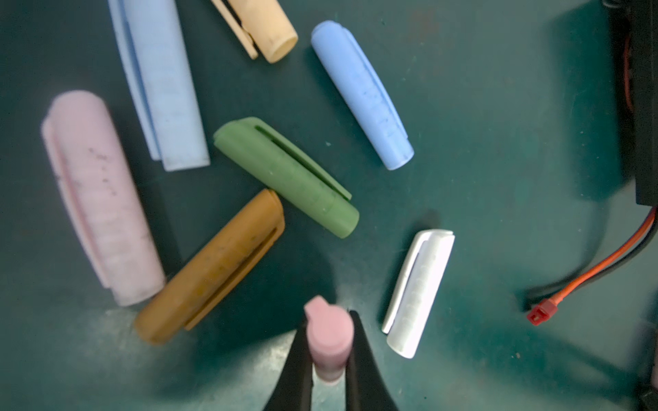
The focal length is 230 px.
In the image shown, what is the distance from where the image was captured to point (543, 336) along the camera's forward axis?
15.9cm

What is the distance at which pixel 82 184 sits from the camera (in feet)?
0.214

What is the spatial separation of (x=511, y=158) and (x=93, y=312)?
0.661ft

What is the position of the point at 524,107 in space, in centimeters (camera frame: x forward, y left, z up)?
(13.3, -11.5, 4.9)

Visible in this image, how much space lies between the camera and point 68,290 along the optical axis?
7.4 cm

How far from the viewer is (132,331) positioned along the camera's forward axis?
8.1cm

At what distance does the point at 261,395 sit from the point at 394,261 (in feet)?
0.261

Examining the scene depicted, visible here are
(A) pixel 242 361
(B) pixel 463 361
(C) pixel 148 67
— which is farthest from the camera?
(B) pixel 463 361

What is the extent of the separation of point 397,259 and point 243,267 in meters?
0.072

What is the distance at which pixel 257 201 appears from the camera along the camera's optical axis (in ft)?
0.264

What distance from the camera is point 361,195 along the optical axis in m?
0.104

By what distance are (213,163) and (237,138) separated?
15mm

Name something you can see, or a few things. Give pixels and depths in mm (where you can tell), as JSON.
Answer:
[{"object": "bench", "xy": [499, 178], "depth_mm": 131}, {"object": "pink cap", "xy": [329, 338]}]

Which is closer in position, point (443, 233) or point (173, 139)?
point (173, 139)

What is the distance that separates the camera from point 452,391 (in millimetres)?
135

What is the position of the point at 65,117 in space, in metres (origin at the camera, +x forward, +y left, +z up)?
(0.062, 0.070, 0.020)

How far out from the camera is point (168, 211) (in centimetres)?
8.1

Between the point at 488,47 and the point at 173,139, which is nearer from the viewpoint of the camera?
the point at 173,139
